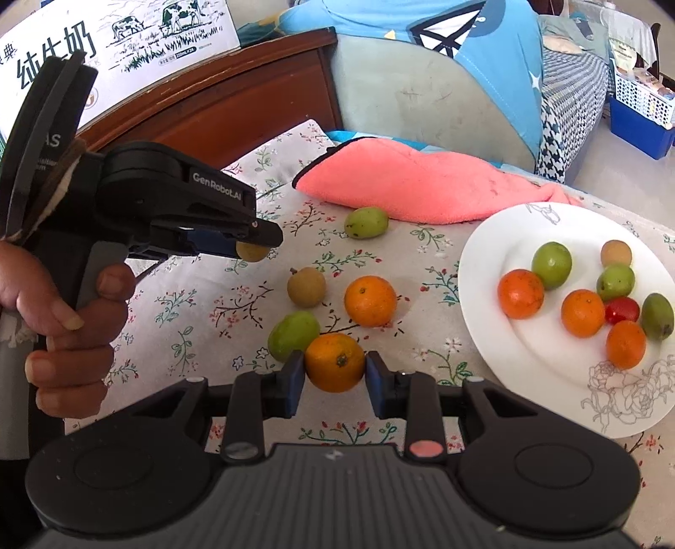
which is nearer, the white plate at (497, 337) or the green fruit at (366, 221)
the white plate
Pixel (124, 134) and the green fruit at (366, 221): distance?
about 28.5 centimetres
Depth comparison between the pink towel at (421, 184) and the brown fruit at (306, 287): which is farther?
the pink towel
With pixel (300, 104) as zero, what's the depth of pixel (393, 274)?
about -18.0 centimetres
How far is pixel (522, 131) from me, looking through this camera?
about 28.7 centimetres
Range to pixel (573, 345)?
about 15.3 centimetres
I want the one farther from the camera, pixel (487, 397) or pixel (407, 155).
pixel (407, 155)
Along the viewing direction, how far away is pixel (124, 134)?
about 26.4 centimetres
